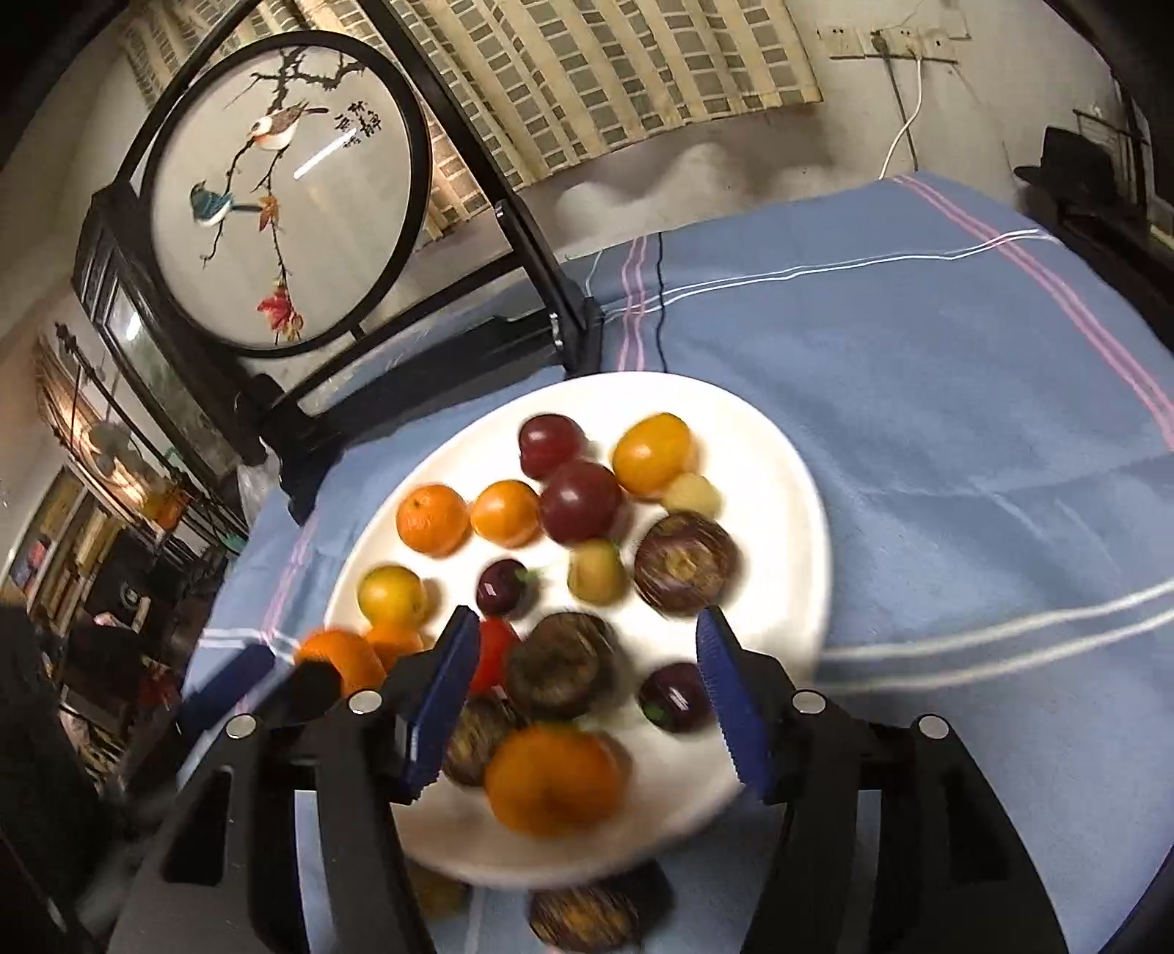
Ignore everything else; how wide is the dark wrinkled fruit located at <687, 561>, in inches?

1.4 inches

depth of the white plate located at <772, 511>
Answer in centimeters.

16.6 centimeters

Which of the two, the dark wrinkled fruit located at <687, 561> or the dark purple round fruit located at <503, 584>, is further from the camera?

The dark purple round fruit

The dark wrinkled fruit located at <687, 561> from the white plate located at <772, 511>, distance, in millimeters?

40 millimeters

